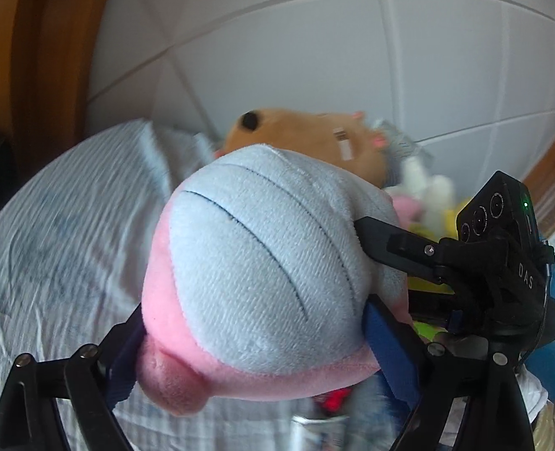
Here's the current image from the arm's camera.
How far is the brown plush animal at x=310, y=134 from me, looking through this camera in inches?

Roughly 13.7 inches

Looking at this photo, what's the depth of the spot at pixel x=264, y=351 in inches?

Roughly 3.4 inches

Nearer to camera: the blue-striped cloth at x=62, y=243, or the spot at pixel x=337, y=40?

The blue-striped cloth at x=62, y=243

which one closer to camera, the spot at pixel x=91, y=381 or the spot at pixel x=88, y=203?

The spot at pixel x=91, y=381

